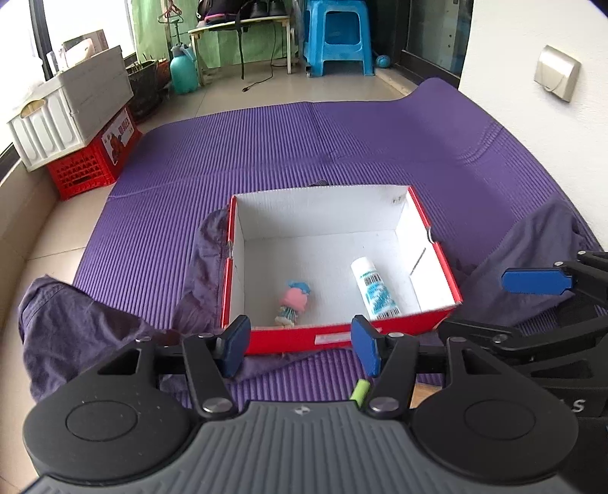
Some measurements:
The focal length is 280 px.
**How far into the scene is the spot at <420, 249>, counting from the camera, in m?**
about 0.400m

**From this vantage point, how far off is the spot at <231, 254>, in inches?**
about 13.7in

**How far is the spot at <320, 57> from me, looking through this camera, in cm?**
about 117.1cm

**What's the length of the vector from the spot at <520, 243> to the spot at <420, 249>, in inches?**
about 7.6in

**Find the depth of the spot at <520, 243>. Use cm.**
about 37.5cm

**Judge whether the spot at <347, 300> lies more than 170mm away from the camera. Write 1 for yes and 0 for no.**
1

